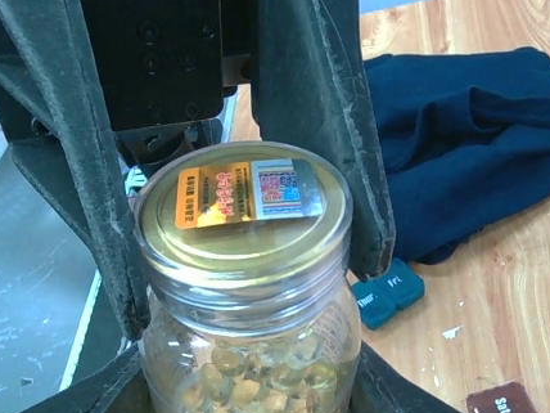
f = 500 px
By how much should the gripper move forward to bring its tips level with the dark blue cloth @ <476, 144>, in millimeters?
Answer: 278 mm more.
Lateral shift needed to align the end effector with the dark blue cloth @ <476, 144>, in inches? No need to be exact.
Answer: Something like 7 in right.
